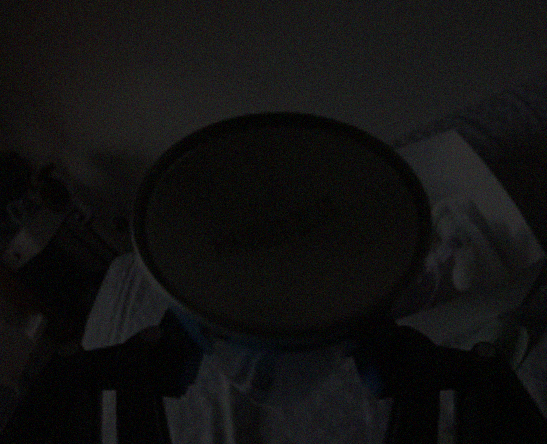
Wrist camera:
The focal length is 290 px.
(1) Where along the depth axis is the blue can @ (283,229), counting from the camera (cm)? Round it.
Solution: It's about 6cm away.
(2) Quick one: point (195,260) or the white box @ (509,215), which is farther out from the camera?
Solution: The white box @ (509,215) is more distant.
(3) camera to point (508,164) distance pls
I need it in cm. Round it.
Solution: It's about 31cm away.
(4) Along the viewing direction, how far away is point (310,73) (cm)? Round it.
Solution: The camera is 93cm from point (310,73).
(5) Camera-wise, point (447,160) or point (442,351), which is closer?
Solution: Looks like point (442,351).
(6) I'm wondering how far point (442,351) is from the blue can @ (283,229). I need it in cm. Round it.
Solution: Roughly 6cm in a straight line.
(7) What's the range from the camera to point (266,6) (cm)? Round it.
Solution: It's roughly 77cm from the lens.
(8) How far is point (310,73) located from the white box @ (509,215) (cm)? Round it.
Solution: 91cm
